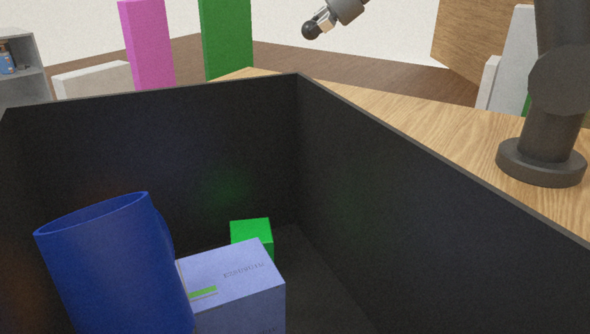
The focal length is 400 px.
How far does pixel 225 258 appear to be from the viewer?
1.188 ft

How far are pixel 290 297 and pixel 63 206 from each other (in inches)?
10.34

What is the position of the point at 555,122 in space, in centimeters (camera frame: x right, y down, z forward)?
(42.2, -7.3, 64.0)

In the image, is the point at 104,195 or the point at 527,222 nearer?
the point at 527,222

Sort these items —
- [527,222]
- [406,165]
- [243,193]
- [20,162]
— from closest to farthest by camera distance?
[527,222] < [406,165] < [20,162] < [243,193]

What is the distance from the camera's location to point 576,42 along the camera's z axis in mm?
585

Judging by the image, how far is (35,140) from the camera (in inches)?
14.83

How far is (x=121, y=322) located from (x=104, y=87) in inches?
67.81

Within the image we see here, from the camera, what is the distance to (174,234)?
1.607 ft

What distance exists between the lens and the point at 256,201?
0.521m

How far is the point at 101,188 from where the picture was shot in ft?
1.392

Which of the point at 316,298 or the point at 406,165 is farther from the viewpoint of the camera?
the point at 316,298

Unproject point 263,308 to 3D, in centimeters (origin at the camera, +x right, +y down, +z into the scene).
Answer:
(-2.7, 12.1, 33.8)

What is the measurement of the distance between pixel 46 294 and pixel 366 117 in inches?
12.81

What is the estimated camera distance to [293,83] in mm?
465

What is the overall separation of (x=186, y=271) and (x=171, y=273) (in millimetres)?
94

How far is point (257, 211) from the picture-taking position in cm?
52.9

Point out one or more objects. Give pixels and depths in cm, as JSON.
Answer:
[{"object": "ball", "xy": [306, 30], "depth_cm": 85.0}, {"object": "mug", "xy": [117, 268], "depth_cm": 22.7}]
